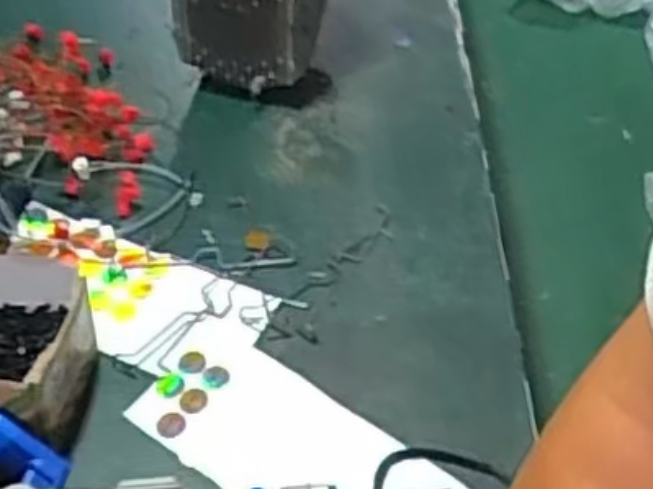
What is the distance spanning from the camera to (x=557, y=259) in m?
1.801

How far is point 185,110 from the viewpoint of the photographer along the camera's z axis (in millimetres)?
1047

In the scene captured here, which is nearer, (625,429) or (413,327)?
(625,429)

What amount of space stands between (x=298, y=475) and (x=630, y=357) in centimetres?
42.9

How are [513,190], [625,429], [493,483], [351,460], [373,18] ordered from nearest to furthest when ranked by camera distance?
[625,429] < [493,483] < [351,460] < [373,18] < [513,190]

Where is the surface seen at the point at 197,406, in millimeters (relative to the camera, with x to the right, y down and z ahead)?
(-98, 122, 792)

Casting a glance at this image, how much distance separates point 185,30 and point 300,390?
1.271ft

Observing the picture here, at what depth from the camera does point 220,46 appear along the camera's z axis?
99.7 centimetres

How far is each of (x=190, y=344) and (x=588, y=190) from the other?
4.137ft

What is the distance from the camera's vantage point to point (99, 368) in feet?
2.678

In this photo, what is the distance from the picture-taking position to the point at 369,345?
841 mm

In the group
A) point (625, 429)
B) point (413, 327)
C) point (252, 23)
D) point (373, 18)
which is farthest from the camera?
point (373, 18)

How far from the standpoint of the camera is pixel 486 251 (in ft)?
2.978

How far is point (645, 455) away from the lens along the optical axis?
1.250ft

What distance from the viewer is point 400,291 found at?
0.875 meters

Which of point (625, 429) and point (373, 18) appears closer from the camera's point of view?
point (625, 429)

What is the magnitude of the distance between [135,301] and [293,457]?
0.630ft

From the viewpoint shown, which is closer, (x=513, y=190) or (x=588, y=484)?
(x=588, y=484)

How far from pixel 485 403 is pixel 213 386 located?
0.689 ft

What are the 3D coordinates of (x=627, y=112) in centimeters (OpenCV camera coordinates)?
(60.8, -26.8, 206.7)

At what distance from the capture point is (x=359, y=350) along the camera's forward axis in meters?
0.838

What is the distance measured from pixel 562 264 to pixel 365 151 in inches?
35.04

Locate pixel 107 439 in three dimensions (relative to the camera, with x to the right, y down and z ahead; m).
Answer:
(-0.164, 0.145, 0.784)
